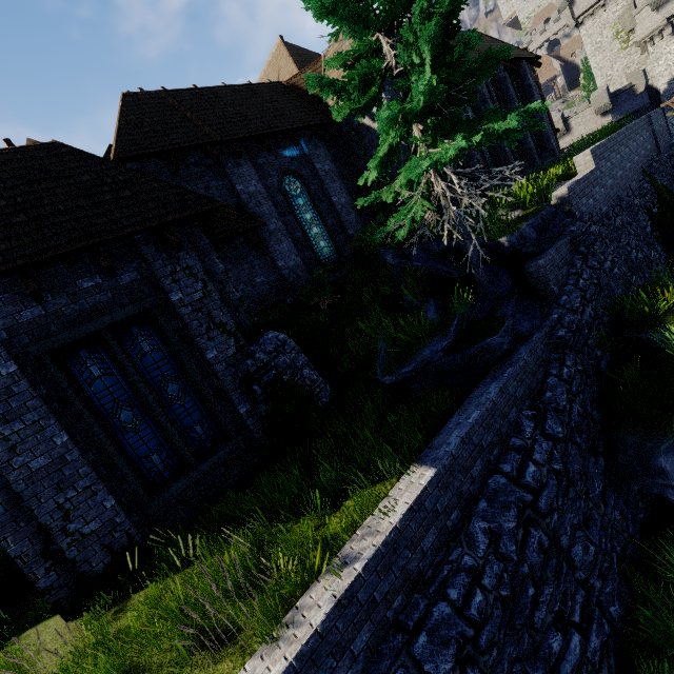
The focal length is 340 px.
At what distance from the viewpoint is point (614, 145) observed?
12805 millimetres

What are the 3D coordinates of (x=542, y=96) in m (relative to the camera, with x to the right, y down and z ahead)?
(16.03, -18.73, 26.23)

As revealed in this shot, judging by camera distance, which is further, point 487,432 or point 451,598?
point 487,432

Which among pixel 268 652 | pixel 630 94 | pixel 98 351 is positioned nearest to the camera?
pixel 268 652

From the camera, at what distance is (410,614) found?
14.5 feet

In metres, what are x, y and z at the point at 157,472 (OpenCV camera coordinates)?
(-3.81, 2.87, 7.14)

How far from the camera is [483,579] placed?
471 cm

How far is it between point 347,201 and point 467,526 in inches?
513

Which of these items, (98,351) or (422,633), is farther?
(98,351)

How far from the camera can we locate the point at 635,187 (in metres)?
13.7

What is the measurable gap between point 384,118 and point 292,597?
764 cm

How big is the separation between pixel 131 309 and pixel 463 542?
24.5 feet

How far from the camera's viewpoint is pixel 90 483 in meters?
6.24

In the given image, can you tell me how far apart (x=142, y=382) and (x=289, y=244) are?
7.60m

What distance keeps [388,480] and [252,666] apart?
287cm

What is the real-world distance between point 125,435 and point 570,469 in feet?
28.5

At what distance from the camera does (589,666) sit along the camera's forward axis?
5.12 m

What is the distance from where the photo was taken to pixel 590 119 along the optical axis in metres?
34.9

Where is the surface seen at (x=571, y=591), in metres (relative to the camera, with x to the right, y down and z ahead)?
(3.78, 4.10, 5.44)

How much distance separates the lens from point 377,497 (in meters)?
5.38

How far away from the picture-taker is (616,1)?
3503cm

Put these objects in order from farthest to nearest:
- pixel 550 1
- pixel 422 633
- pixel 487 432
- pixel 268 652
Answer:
1. pixel 550 1
2. pixel 487 432
3. pixel 422 633
4. pixel 268 652

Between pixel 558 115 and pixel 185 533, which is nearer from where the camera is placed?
pixel 185 533
